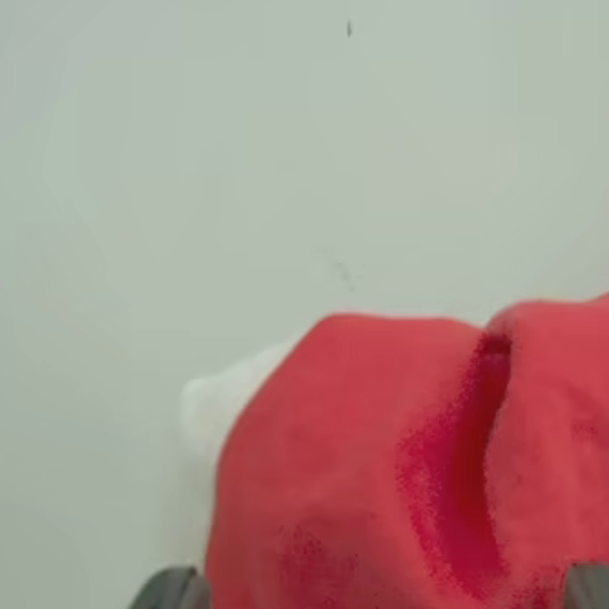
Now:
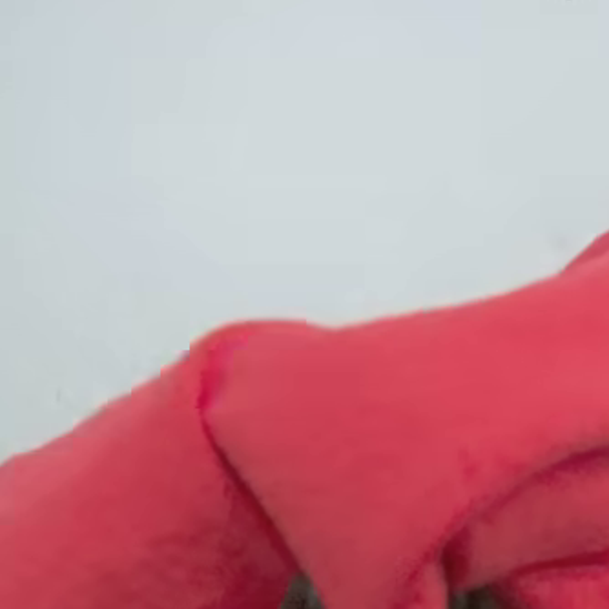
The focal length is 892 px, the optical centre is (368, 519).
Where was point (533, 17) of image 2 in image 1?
[308, 60]
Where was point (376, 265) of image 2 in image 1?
[145, 275]
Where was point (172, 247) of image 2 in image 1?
out of view
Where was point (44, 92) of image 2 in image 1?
out of view
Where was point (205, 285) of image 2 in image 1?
out of view
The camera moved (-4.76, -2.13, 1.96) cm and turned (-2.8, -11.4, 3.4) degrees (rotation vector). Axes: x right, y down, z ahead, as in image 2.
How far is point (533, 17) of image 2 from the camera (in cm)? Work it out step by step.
In image 1: (308, 60)
Lens distortion: too large to triangulate
Estimated depth ~ 57.4 cm
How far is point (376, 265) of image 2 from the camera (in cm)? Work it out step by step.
In image 1: (145, 275)
Lens distortion: small
With the camera's turn undone = (145, 275) rotated by (2.8, 11.4, -3.4) degrees = (310, 244)
Disparity in x = 310 - 376 = -66 px
Pixels from centre = 310 - 368 = -58 px
Depth = (focal length * move right - pixels from centre * move ahead) / disparity = (892 * (-4.76) - (-58) * 1.96) / (-66) = (-4245.92 - (-113.68)) / (-66) = -4132.24 / (-66) = 62.6 cm
